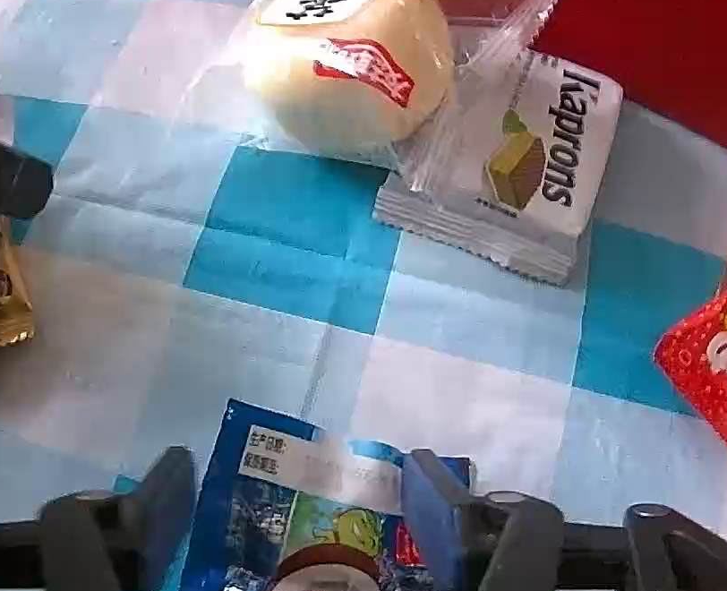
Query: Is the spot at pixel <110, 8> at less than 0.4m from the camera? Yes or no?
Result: yes
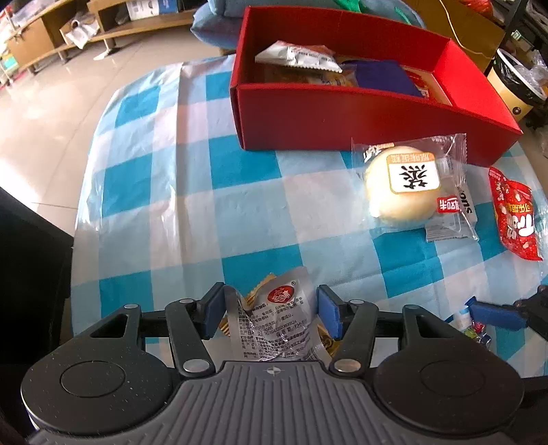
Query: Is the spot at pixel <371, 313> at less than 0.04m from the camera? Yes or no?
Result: no
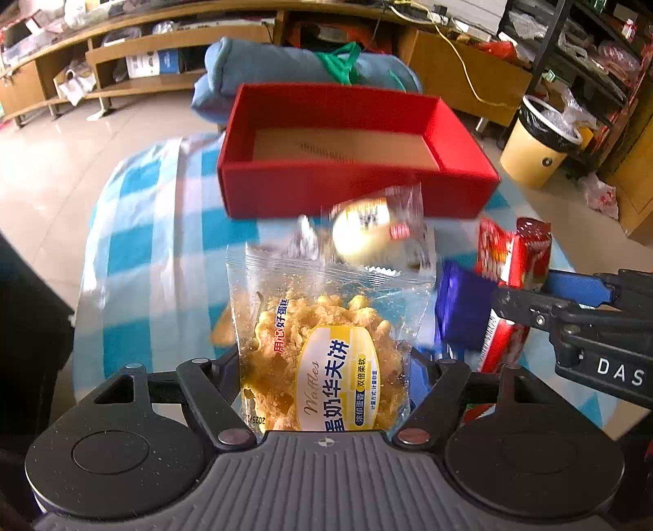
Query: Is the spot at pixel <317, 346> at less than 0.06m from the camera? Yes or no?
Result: no
